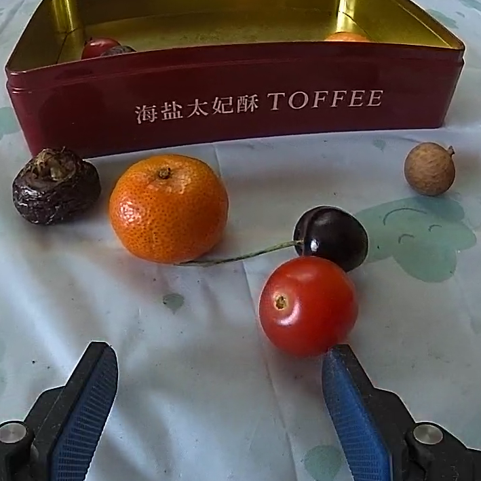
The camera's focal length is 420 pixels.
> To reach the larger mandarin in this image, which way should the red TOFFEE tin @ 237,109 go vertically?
down
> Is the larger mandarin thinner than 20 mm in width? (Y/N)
N
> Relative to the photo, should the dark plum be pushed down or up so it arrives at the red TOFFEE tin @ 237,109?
up
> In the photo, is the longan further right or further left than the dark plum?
right
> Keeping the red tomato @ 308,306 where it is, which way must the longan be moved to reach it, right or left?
left
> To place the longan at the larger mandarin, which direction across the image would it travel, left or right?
left
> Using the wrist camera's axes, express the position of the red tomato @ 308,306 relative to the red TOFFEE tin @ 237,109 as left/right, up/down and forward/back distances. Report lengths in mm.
17 right, 80 down and 73 back
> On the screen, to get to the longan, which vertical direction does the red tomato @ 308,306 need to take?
up
